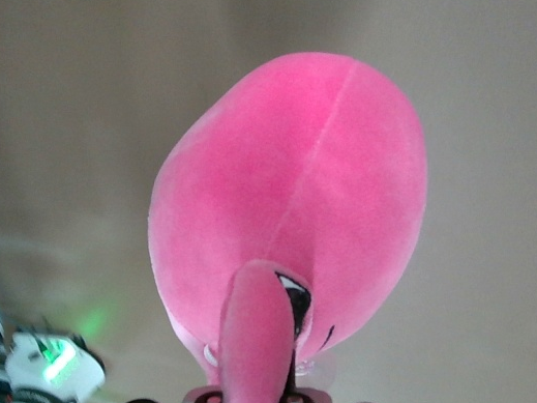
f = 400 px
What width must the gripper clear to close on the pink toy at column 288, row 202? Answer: 4.2 inches.
